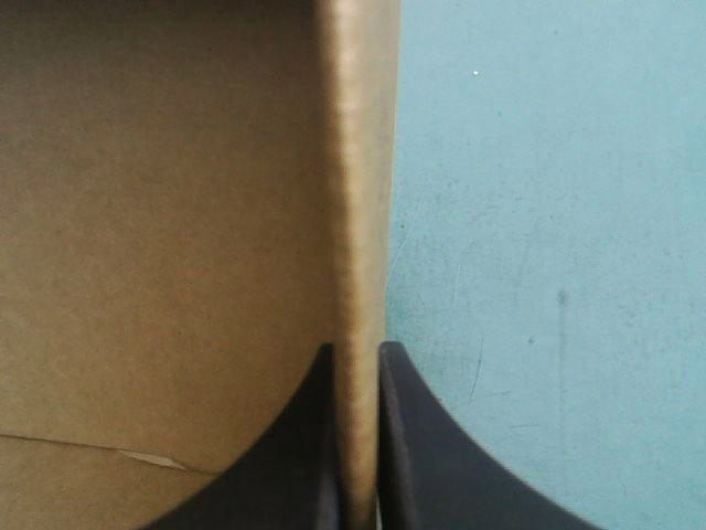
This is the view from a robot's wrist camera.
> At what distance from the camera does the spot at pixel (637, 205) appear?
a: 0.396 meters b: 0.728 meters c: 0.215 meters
a: 0.396 meters
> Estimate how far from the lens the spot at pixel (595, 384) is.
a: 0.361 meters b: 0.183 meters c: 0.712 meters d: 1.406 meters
a: 0.361 meters
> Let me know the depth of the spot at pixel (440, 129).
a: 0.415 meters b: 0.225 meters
a: 0.415 meters
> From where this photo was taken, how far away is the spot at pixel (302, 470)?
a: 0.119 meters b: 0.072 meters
b: 0.072 meters
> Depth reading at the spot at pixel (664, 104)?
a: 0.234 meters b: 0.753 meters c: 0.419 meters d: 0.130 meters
c: 0.419 meters
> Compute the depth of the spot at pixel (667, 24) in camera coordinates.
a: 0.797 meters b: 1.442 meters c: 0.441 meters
c: 0.441 meters
